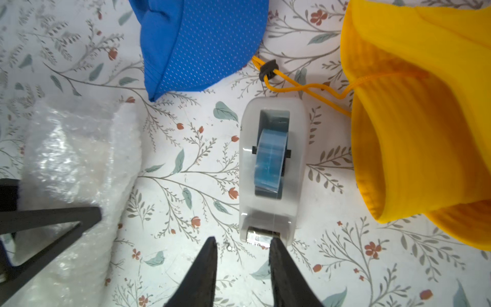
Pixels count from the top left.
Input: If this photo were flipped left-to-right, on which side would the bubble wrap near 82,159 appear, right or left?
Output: right
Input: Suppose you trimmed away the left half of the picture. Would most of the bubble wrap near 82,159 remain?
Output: no
